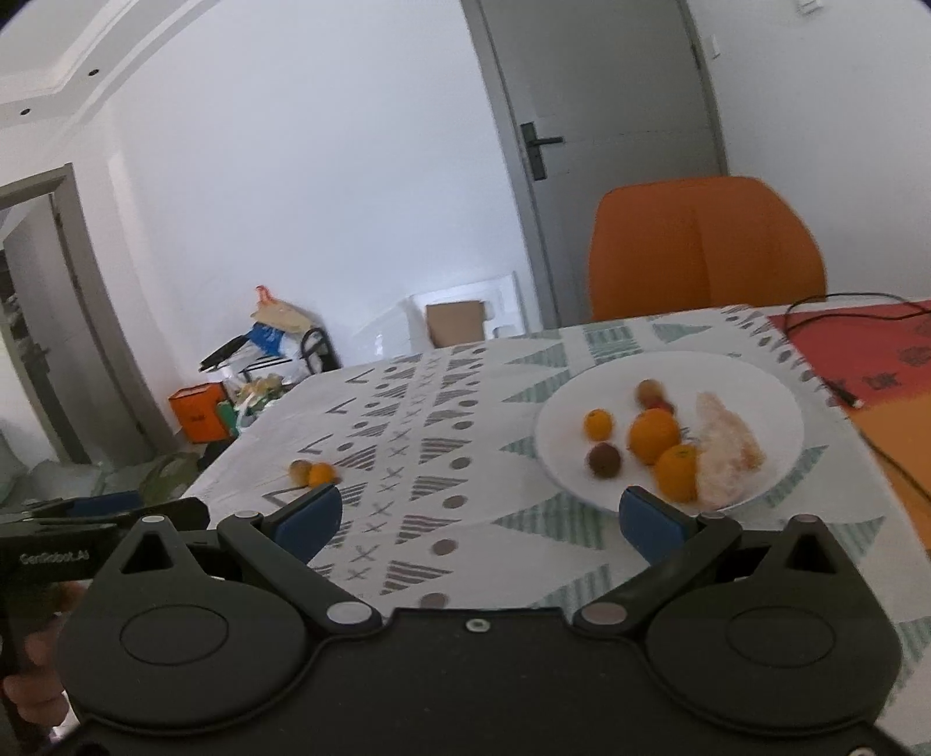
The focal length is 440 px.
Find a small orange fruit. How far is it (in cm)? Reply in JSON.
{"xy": [599, 423], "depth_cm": 33.8}
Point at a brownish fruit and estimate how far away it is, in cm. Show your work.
Position in the image: (606, 460)
Opposite edges: (592, 448), (618, 474)
Apparent span = √((618 - 592)² + (474 - 448)²) = 37 px
True span ≈ 2.6 cm
Depth = focal length · true span / apparent span = 440 · 2.6 / 37 = 30.9 cm
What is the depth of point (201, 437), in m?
2.306
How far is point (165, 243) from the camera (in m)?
1.925
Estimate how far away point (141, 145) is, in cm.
163.9
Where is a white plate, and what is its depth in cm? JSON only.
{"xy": [748, 392], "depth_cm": 31.2}
